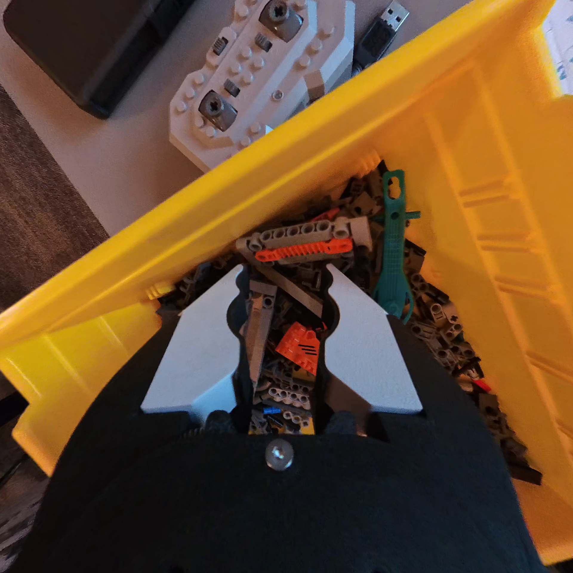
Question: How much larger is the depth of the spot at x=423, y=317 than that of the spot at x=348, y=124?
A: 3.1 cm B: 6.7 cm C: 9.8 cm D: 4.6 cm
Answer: C

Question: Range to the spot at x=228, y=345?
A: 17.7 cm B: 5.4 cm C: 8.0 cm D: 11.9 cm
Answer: C

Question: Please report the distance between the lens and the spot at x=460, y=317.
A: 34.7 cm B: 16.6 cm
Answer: B

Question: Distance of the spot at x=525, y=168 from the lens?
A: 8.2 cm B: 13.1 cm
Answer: A

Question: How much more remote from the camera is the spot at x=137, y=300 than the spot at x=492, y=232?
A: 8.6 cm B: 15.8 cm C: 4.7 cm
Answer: C

